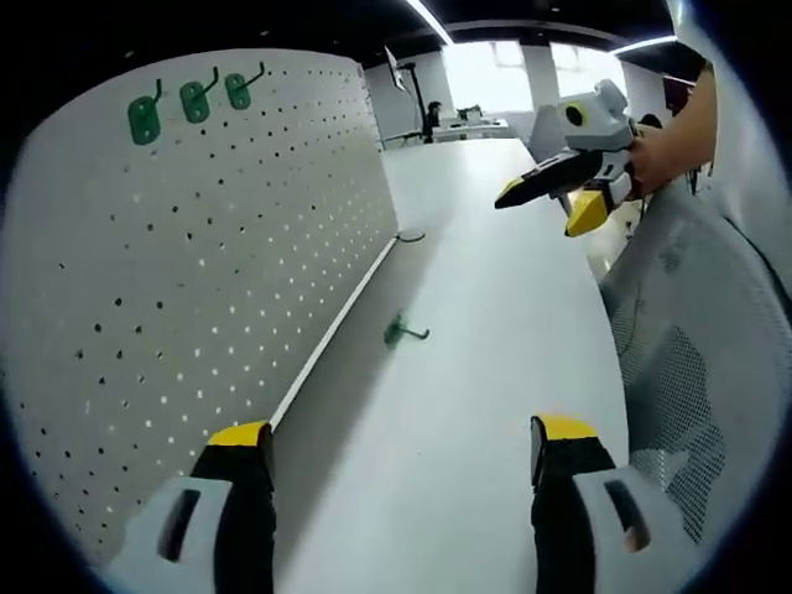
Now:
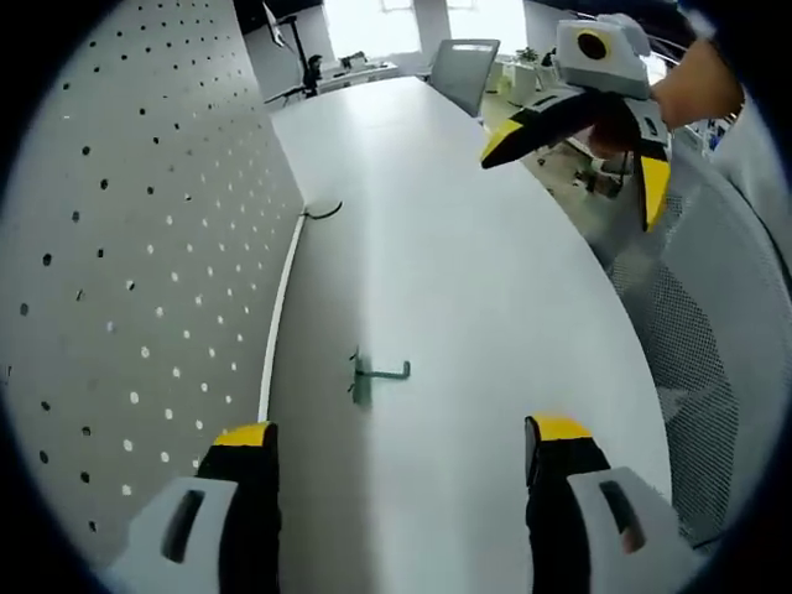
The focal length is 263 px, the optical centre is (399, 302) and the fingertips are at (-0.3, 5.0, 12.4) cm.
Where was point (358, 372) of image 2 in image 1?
[395, 325]
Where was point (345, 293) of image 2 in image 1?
[406, 288]
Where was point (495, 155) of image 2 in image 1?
[506, 200]
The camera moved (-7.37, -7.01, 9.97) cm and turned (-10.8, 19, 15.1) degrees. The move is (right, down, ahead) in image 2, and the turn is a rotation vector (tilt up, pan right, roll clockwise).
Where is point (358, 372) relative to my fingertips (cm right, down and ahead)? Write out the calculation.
Match in image 1: (395, 325)
Lens distortion: small
With the camera's turn undone = (395, 325) rotated by (10.8, -19, -15.1) degrees = (305, 288)
Parallax in y = 288 - 372 = -84 px
Pixels from centre = 288 - 302 = -14 px
Depth = (focal length · move down - pixels from centre · move ahead) / parallax = (263 · (-7.01) - (-14) · 9.97) / (-84) = (-1843.63 - (-139.58)) / (-84) = -1704.05 / (-84) = 20.3 cm
Right of the camera ≈ -3.3 cm
Down from the camera ≈ 5.6 cm
Offset = (right, down, depth) - fingertips = (-3.3, 5.6, 20.3) - (-0.3, 5.0, 12.4) = (-3.0, 0.6, 7.9) cm
Between the fingers? no
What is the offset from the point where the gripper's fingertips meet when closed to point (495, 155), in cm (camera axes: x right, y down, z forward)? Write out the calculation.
Match in image 1: (506, 200)
Lens distortion: large, but it has little effect on this depth
With the camera's turn undone = (506, 200) rotated by (10.8, -19, -15.1) degrees = (383, 132)
Parallax in x = 383 - 495 = -112 px
Pixels from centre = 383 - 399 = -16 px
Depth = (focal length · move right - pixels from centre · move ahead) / parallax = (263 · (-7.37) - (-16) · 9.97) / (-112) = (-1938.31 - (-159.52)) / (-112) = -1778.79 / (-112) = 15.9 cm
Right of the camera ≈ 7.0 cm
Down from the camera ≈ -10.6 cm
Offset = (right, down, depth) - fingertips = (7.0, -10.6, 15.9) - (-0.3, 5.0, 12.4) = (7.3, -15.6, 3.5) cm
Between the fingers? no
